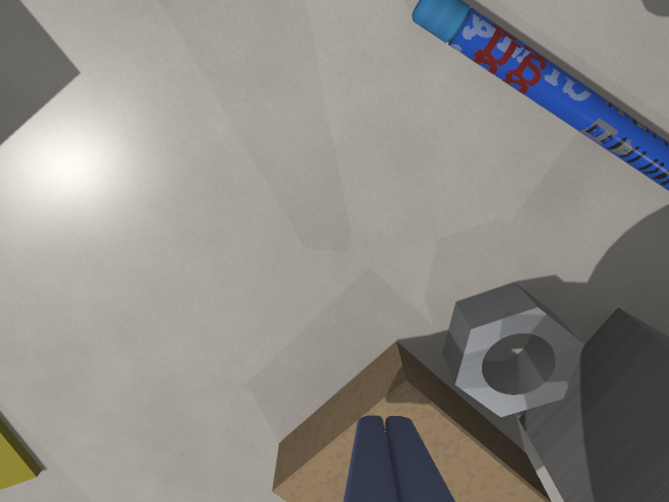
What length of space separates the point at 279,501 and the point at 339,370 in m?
0.063

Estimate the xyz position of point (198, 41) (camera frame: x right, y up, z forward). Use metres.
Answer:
(-0.035, 0.054, 0.118)

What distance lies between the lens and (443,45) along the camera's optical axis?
0.389 feet

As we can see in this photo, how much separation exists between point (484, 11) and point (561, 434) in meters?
0.121

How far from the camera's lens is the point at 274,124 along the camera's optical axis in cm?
12.5

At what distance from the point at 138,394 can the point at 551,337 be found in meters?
0.132

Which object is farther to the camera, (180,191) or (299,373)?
(299,373)

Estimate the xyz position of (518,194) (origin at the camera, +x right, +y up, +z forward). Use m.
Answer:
(0.052, 0.016, 0.132)

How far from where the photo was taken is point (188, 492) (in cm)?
17.1

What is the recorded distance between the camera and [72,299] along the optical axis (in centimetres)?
14.3

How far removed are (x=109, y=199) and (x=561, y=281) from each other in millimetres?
137

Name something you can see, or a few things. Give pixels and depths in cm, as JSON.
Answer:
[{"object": "nut", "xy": [519, 372], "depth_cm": 14.3}, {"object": "pen", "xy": [553, 88], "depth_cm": 11.4}, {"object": "cube", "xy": [621, 431], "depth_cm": 12.2}, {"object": "box", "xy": [446, 428], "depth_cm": 13.3}]

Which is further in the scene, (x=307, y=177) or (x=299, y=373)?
(x=299, y=373)

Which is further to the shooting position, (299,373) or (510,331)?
(299,373)

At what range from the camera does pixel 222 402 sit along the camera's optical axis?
157mm

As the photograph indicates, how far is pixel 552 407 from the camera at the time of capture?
0.147 meters

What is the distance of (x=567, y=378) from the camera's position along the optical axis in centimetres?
13.3

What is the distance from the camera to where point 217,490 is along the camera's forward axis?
17.1 cm
